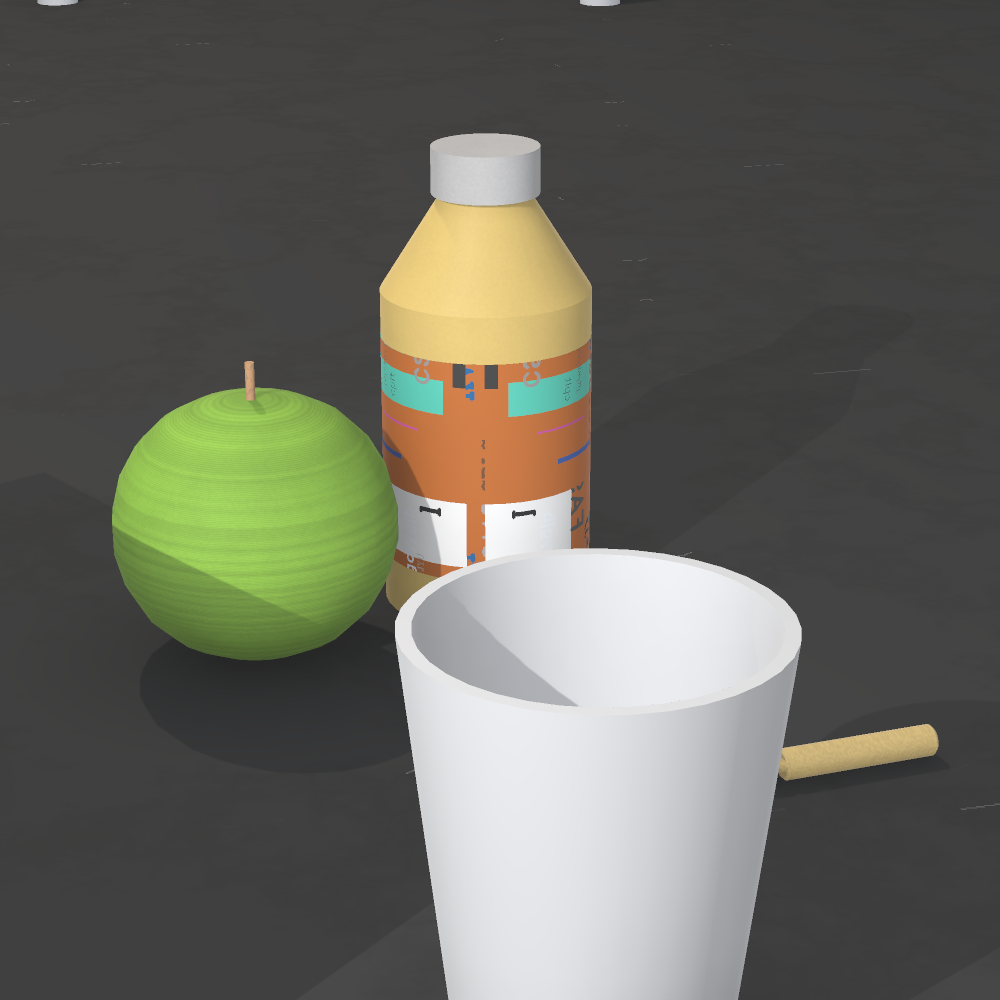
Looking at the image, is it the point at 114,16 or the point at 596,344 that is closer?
the point at 596,344

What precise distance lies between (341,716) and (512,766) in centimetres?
21.1

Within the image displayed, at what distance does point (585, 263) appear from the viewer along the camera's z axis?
1023mm

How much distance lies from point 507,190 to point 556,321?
0.04 m

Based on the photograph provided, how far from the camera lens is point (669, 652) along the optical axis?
0.47 m

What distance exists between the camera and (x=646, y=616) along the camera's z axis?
1.529 feet

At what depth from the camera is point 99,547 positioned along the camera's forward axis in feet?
2.37

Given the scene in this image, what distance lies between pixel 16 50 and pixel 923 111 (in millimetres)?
571

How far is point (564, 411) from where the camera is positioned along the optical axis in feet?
2.13

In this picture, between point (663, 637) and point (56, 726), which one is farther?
point (56, 726)

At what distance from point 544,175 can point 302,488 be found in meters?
0.59

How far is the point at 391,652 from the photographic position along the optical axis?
65.1 cm

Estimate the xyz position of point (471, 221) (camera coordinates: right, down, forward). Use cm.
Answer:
(-0.8, -7.5, 63.7)

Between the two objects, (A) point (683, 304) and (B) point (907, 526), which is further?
(A) point (683, 304)

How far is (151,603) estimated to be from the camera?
2.046 ft

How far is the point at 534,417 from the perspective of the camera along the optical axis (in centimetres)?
64.4

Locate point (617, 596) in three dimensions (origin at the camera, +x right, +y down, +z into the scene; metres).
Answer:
(0.023, 0.019, 0.467)

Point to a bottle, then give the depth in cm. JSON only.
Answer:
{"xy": [485, 370], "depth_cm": 63.6}
